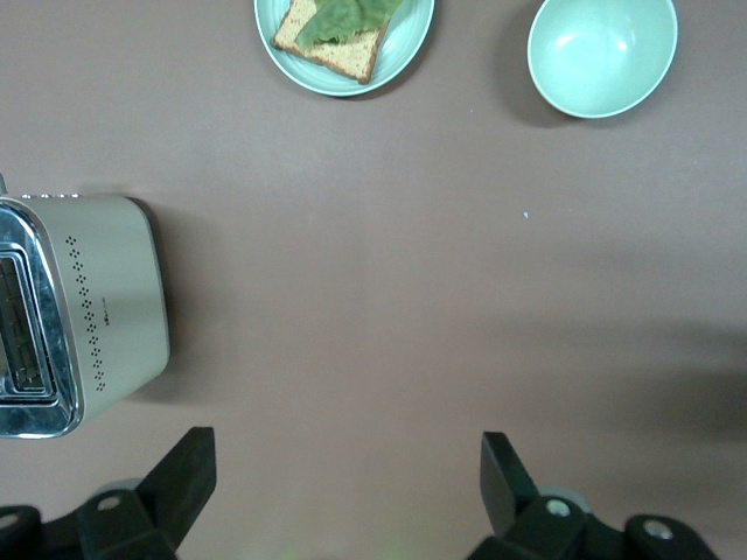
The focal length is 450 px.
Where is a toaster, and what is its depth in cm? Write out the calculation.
Position in the image: (84, 331)
Edges: (84, 195), (84, 420)
Size in the image = 420 - 195 = 225 px
Physical size ~ 25.0 cm
Distance from the camera = focal length * physical size / size in the image = 450 * 25.0 / 225 = 50.0 cm
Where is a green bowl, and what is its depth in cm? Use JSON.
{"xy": [600, 55], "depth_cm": 46.7}
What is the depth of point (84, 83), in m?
0.567
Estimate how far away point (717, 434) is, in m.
0.542
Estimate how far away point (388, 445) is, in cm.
60.9
